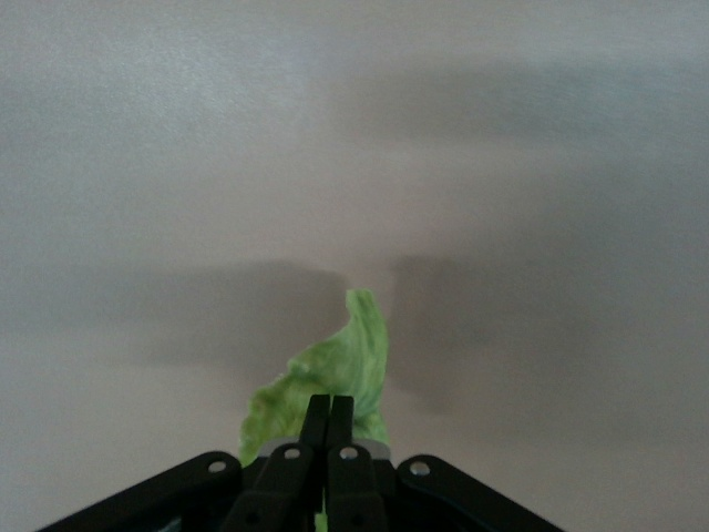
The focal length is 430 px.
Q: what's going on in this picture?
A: a black gripper is holding a wrinkly green leafy piece, maybe lettuce, over a plain greyish surface with soft shadows on it.
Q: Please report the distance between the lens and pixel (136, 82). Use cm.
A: 21.2 cm
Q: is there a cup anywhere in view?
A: no, there's no cup
